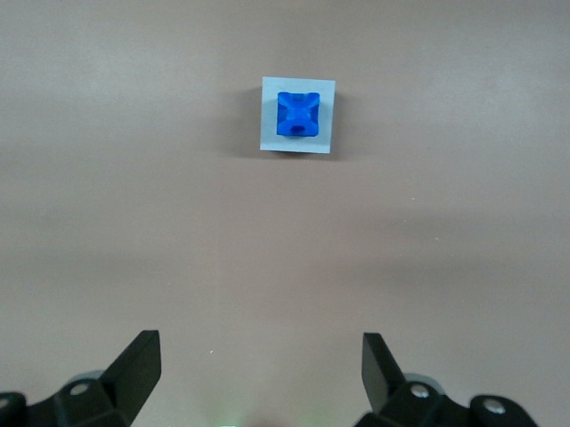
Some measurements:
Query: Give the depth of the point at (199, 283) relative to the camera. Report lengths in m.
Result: Around 0.572 metres
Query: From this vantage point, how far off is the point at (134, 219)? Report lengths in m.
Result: Around 0.545 metres
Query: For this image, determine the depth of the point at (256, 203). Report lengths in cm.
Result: Around 54.2 centimetres
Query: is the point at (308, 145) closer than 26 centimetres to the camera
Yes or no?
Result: No
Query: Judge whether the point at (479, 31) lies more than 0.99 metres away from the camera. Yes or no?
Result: No
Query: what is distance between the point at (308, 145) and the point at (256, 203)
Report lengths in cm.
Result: Around 14.1 centimetres
